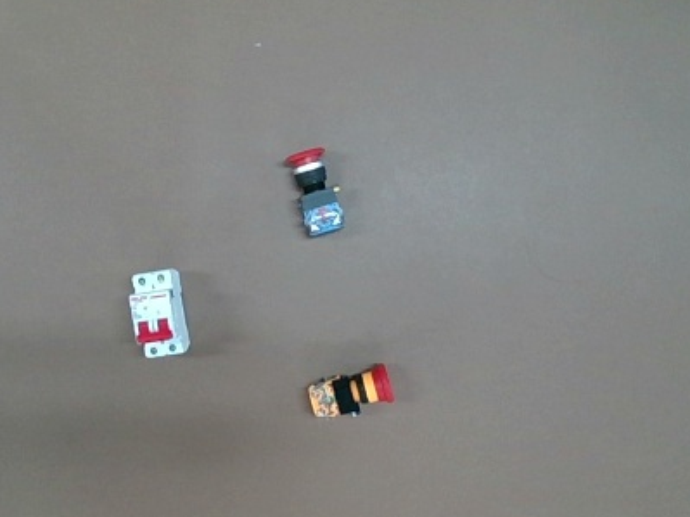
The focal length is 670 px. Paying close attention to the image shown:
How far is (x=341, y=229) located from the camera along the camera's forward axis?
649 mm

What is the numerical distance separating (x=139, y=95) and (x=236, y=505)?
1.347 ft

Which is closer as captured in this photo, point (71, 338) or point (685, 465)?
point (71, 338)

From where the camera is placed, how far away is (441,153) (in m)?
0.654

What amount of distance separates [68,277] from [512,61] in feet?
1.547

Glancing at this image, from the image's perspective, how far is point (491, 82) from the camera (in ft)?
2.151

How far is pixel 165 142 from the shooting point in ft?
2.089

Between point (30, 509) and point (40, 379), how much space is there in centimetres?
13.4

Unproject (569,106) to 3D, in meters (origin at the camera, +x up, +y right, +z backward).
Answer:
(0.143, 0.211, -0.661)

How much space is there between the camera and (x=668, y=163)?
2.191ft

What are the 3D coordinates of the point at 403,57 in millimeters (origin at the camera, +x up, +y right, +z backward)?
(187, 54, -650)

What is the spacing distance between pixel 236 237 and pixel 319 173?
0.333ft

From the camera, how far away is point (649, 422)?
0.671 metres

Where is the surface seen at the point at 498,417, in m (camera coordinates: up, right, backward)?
(-0.157, 0.151, -0.661)

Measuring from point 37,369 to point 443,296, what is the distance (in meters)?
0.405

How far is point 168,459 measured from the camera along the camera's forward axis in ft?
2.104

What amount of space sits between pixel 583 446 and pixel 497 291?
17.9 centimetres

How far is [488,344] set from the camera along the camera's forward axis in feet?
2.165

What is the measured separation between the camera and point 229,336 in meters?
0.643
